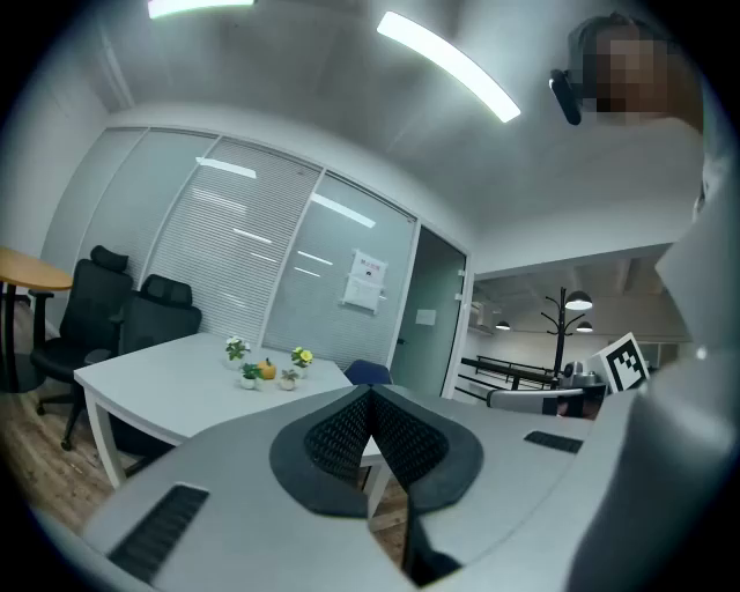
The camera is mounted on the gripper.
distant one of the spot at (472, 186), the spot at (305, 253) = The spot at (472, 186).
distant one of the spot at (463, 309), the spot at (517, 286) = The spot at (517, 286).
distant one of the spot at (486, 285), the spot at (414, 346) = The spot at (486, 285).
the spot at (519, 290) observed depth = 2.49 m.
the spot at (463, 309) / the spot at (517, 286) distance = 1.43 m.
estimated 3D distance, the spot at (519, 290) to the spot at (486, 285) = 0.63 m.
